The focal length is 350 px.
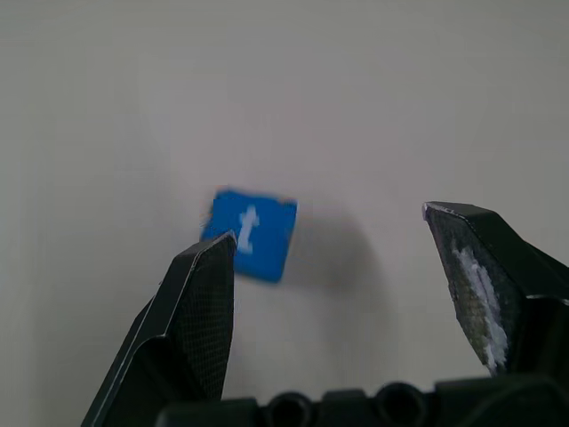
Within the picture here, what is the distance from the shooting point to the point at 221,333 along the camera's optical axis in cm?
8.3

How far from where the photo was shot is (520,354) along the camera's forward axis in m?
0.062

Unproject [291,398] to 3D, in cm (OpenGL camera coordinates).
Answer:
(0.2, -3.2, -6.1)

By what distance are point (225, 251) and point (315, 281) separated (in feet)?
0.151

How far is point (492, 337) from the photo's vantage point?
0.069 m

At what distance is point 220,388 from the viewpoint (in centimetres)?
7.8

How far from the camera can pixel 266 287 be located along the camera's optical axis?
12.3 centimetres

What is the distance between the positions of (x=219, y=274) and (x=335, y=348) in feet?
0.174

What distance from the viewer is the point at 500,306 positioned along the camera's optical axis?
6.5cm

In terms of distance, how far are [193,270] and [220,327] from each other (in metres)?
0.018

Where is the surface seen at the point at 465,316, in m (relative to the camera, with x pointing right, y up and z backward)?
(0.043, -0.024, -0.081)

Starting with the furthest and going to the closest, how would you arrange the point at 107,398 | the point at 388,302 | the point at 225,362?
1. the point at 388,302
2. the point at 225,362
3. the point at 107,398

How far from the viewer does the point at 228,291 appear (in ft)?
0.302

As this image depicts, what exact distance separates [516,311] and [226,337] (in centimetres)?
6.1

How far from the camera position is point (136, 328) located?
66mm

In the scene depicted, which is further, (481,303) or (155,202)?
(155,202)

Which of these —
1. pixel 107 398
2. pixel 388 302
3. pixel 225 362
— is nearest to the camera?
pixel 107 398

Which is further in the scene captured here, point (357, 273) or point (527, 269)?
point (357, 273)

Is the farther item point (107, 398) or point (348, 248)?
point (348, 248)

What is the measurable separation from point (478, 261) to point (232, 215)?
0.266ft

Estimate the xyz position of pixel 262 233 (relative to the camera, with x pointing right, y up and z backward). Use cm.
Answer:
(-0.6, -0.7, -12.3)

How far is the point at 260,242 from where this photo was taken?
12.2 centimetres

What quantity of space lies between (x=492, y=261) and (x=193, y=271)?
0.059 m
